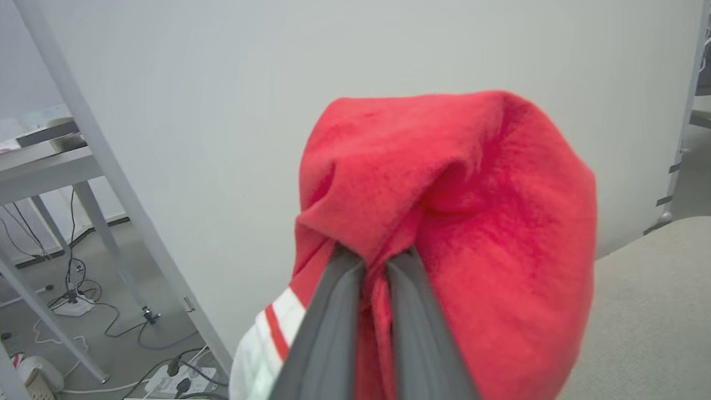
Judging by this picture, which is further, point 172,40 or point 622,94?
point 622,94

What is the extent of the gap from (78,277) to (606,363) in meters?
1.976

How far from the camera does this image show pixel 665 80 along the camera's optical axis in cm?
54.1

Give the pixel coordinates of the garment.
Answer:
[457, 226]

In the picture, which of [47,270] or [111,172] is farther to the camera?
[47,270]

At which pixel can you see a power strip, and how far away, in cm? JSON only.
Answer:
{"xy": [178, 377], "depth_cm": 82.8}

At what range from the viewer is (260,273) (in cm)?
52.2

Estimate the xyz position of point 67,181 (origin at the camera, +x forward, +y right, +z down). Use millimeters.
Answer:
(505, -515, -33)

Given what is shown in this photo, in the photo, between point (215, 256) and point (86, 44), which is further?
point (215, 256)

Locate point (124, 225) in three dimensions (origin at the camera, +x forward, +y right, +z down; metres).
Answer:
(2.243, -1.801, 0.197)

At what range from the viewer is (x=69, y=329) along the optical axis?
3.887ft

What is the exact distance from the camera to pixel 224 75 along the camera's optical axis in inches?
15.57

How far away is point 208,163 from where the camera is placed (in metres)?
0.435

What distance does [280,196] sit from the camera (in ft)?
1.564

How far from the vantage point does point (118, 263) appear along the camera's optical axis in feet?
3.548

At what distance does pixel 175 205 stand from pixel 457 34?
51.2cm

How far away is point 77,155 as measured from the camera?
1.534 feet

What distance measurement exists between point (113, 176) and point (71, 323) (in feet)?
4.294

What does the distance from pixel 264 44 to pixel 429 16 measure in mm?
246
